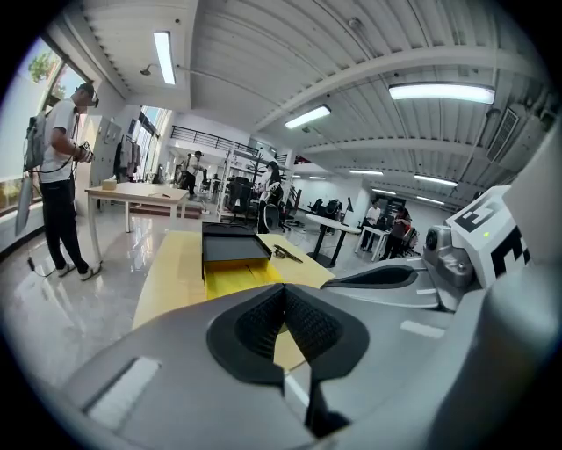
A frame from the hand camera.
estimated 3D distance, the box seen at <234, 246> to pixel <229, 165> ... 8.2 metres
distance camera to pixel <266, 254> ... 1.1 metres
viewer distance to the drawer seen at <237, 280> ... 0.9 metres
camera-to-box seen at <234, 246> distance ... 1.1 metres
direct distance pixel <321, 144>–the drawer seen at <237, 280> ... 12.1 metres
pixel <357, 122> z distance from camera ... 6.0 metres
